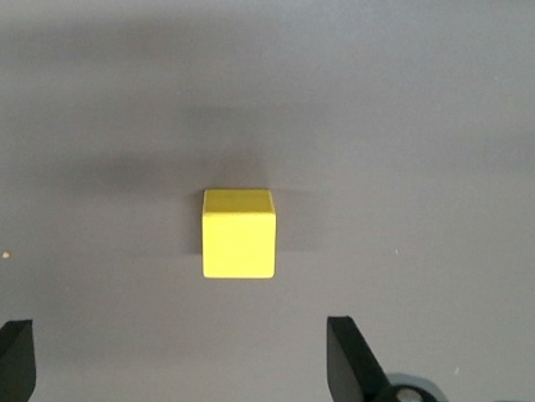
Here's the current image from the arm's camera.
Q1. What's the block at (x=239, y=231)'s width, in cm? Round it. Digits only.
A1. 5

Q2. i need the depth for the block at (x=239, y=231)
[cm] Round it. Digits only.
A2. 34

